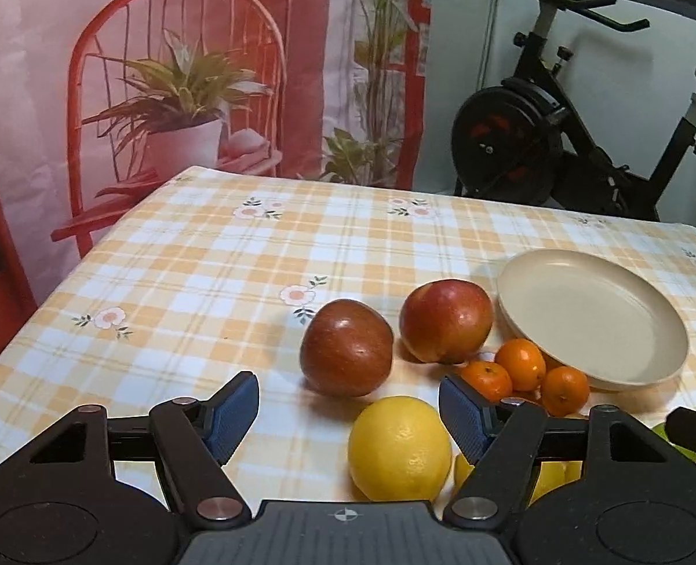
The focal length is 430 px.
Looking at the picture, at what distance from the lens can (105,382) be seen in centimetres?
27.2

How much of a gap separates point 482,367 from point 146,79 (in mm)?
585

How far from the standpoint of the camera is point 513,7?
1.417 metres

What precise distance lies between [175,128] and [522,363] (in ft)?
1.954

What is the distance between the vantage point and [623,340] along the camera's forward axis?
33.1cm

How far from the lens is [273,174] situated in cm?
82.9

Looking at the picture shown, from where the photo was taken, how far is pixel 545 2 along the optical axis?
1.057 metres

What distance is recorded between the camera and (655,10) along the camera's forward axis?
962 millimetres

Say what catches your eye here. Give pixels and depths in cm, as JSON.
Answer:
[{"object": "red apple", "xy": [346, 347], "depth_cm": 25.1}, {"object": "printed backdrop", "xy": [123, 59], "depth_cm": 49.0}, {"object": "lemon", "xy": [398, 447], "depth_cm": 19.7}]

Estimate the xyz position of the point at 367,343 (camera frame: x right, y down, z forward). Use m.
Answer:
(0.012, 0.036, 0.254)

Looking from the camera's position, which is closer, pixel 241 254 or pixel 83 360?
pixel 83 360

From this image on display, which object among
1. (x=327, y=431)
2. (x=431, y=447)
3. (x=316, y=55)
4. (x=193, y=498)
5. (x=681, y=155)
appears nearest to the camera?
(x=193, y=498)

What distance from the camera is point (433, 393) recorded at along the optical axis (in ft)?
0.950

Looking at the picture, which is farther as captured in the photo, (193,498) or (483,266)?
(483,266)

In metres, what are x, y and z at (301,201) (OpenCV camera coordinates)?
(-0.059, -0.102, 0.536)

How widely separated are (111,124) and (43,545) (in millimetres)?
627

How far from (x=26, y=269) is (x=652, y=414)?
2.459 feet

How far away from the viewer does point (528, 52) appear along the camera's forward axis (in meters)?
1.199
